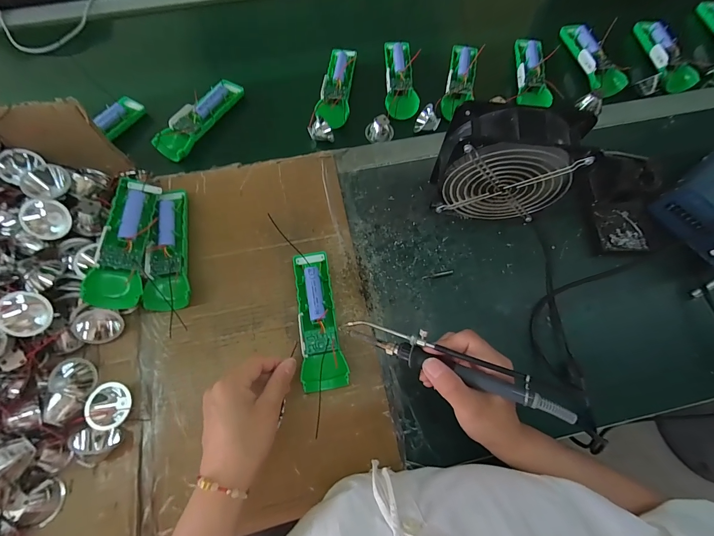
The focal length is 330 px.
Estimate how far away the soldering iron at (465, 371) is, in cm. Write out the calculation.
Opposite edges: (344, 326), (574, 413)
Real size parallel to the image plane ≈ 21.7 cm
Size in the image = √((574 − 344)² + (413 − 326)²) = 246 px
Depth = focal length × real size / size in the image = 330 × 21.7 / 246 = 29.1 cm
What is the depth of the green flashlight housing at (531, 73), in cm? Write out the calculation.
Opposite edges: (532, 39), (535, 107)
Real size parallel to the image plane ≈ 10.3 cm
Size in the image = √((535 − 532)² + (107 − 39)²) = 68 px
Depth = focal length × real size / size in the image = 330 × 10.3 / 68 = 50.0 cm
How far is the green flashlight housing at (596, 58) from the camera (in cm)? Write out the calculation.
Opposite edges: (564, 25), (617, 93)
Real size parallel to the image plane ≈ 12.7 cm
Size in the image = √((617 − 564)² + (93 − 25)²) = 86 px
Depth = focal length × real size / size in the image = 330 × 12.7 / 86 = 48.7 cm
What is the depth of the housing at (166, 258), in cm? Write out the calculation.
Opposite edges: (166, 193), (166, 312)
Real size parallel to the image plane ≈ 14.8 cm
Size in the image = 312 − 193 = 119 px
Depth = focal length × real size / size in the image = 330 × 14.8 / 119 = 41.0 cm
